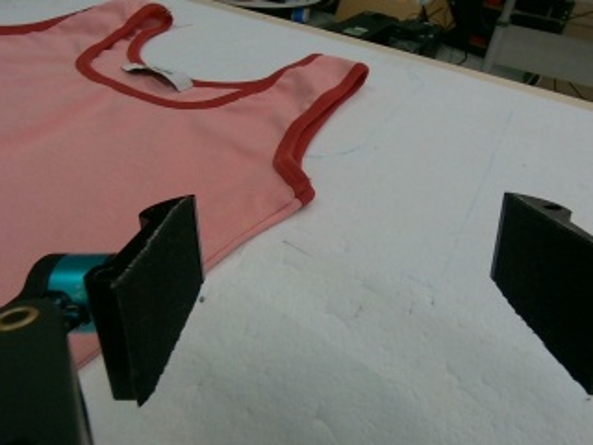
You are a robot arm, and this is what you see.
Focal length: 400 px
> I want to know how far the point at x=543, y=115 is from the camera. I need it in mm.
287 millimetres.
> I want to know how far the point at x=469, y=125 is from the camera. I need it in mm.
268 millimetres.
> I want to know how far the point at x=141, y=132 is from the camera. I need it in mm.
232 millimetres.
